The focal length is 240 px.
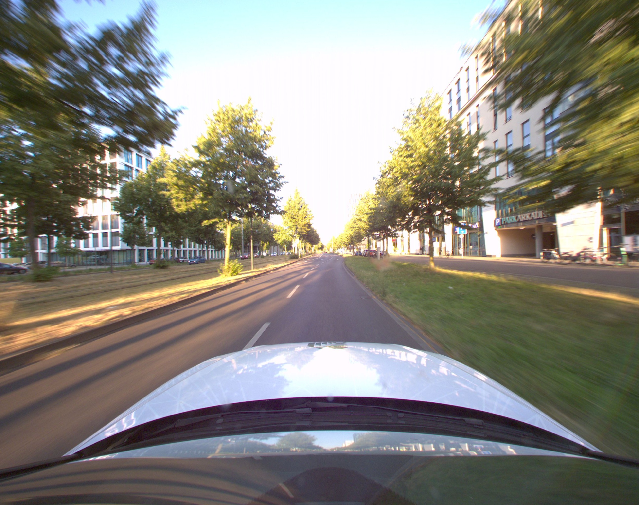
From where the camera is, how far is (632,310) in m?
4.53

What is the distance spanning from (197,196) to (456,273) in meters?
13.3

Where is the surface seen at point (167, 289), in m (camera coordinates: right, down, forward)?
(-6.16, 1.48, 9.39)

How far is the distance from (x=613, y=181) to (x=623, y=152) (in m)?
0.41

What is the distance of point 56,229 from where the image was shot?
23.8 metres

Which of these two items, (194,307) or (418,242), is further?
(418,242)

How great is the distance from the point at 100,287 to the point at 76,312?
21.0ft

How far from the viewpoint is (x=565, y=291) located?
6.53m

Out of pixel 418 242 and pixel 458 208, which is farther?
pixel 418 242

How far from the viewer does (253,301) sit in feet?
25.0

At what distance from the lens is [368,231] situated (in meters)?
31.5

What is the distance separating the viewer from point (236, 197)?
489 inches

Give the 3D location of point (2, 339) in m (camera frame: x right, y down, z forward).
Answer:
(-5.08, 1.38, 3.77)

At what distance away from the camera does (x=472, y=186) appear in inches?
492

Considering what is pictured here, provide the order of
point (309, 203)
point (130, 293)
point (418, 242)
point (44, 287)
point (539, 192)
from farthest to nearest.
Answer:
point (418, 242) → point (309, 203) → point (44, 287) → point (130, 293) → point (539, 192)

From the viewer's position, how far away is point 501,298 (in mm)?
6220

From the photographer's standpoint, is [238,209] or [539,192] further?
[238,209]

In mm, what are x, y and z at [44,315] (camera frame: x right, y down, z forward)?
(-6528, 1485, 5578)

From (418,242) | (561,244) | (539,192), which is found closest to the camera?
(539,192)

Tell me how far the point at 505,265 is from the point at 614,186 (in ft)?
51.5

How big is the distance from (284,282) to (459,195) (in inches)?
387

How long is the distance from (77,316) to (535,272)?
58.6 ft

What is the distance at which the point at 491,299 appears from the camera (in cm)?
630
